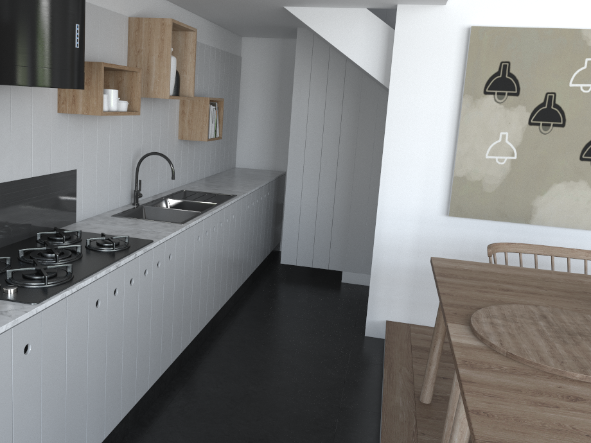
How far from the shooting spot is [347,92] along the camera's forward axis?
199 inches

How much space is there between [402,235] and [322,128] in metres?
1.57

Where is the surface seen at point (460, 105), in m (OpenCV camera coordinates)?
(1.07, -0.76, 3.76)

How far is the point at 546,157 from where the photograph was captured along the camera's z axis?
3.68 meters

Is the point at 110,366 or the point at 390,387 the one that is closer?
the point at 110,366

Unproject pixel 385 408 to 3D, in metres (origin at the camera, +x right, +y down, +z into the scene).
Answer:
(0.44, 0.93, 2.91)

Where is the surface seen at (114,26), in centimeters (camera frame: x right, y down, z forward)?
(-107, -115, 323)

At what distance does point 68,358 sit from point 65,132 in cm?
130

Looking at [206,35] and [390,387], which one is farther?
[206,35]

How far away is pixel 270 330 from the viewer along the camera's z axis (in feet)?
13.5

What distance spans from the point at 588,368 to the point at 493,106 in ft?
7.60

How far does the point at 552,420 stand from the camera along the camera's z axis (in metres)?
1.44

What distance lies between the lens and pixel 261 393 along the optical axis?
321 centimetres

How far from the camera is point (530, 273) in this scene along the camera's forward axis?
2770 mm

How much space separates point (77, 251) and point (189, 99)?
1677 millimetres

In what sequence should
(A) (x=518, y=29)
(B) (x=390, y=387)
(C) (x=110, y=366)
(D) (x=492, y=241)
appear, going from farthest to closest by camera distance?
1. (D) (x=492, y=241)
2. (A) (x=518, y=29)
3. (B) (x=390, y=387)
4. (C) (x=110, y=366)

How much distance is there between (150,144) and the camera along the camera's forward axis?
3.93 meters

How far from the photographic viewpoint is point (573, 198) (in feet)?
12.1

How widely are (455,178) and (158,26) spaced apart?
2.13 meters

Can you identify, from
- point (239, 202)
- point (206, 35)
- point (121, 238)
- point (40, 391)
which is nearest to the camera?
point (40, 391)

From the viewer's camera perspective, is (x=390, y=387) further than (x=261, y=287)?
No

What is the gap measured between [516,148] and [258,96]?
3.09 meters

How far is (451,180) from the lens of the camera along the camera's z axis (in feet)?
12.7
